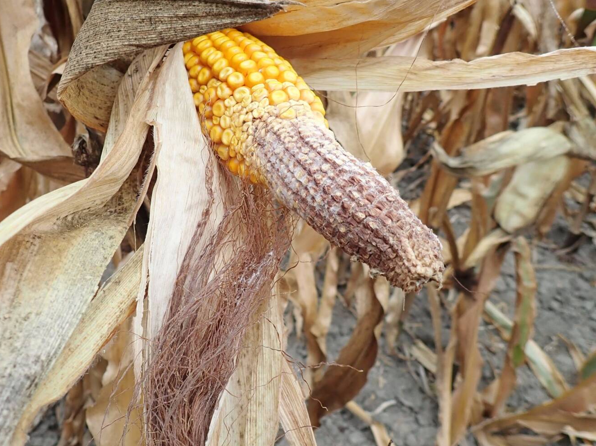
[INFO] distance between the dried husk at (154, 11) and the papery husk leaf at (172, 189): 8.3 cm
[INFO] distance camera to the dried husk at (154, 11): 32.9 cm
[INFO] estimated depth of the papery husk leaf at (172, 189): 33.8 cm
